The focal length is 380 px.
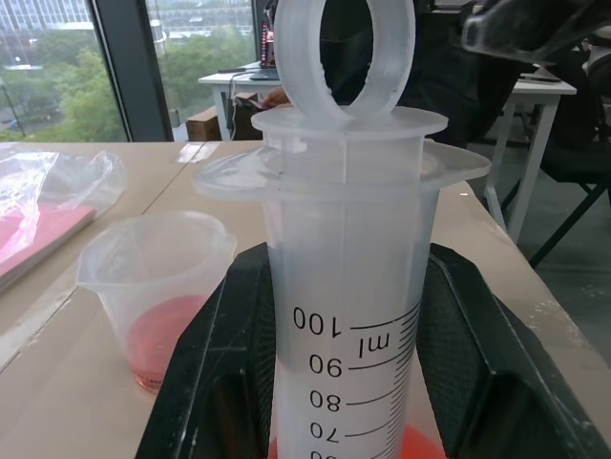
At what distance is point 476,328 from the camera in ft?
0.206

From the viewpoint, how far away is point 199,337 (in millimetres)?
65

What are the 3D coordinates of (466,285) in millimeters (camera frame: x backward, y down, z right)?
(-73, 11, 31)

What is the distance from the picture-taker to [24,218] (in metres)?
0.363

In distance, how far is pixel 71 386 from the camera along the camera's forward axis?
222 mm

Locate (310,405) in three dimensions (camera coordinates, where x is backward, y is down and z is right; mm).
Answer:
(-87, 41, 1)

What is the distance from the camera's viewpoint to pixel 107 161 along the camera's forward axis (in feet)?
1.588

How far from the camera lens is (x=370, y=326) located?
0.076 m

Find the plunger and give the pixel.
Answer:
[344,50]

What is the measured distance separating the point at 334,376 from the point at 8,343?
0.914 feet

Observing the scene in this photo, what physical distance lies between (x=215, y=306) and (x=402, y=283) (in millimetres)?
37

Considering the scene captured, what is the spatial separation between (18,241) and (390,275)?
0.390m

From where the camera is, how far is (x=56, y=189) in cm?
40.6

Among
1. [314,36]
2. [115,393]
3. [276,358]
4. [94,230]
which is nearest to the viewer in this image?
[314,36]

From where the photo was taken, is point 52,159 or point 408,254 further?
point 52,159

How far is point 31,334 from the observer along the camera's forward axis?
26.3 centimetres

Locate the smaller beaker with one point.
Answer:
(154, 296)

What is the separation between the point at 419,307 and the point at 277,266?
3.3cm

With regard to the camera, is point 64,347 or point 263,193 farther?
point 64,347

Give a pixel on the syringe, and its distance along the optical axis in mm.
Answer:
(346, 287), 74 mm
